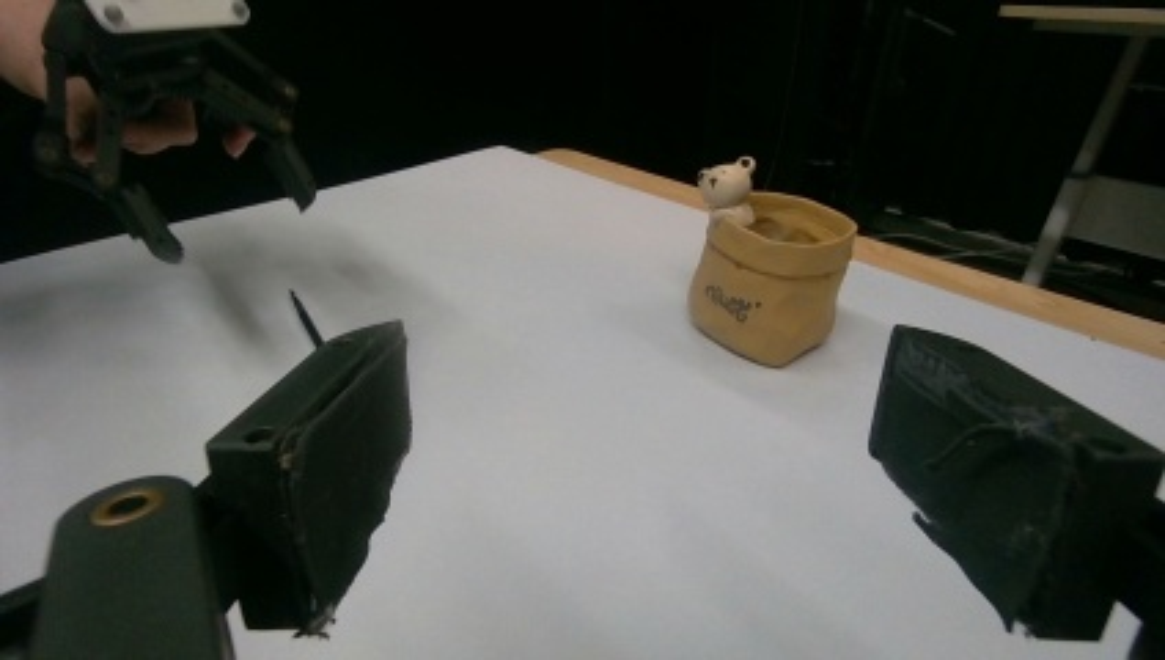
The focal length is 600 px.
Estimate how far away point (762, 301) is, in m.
0.320
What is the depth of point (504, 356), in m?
0.354
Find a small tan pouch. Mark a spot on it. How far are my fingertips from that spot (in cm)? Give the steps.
Where the fingertips would meet: at (628, 364), depth ≈ 11.2 cm
Small tan pouch: at (773, 262), depth ≈ 30.7 cm
Ahead = object depth − fingertip depth = 30.7 − 11.2 = 19.5 cm
Right of the fingertips ≈ 9.0 cm
Down from the fingertips ≈ -4.1 cm
Straight-line distance = √(ahead² + right² + down²) = √(19.5² + 9.0² + (-4.1)²) = 21.9 cm
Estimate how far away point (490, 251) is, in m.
0.476
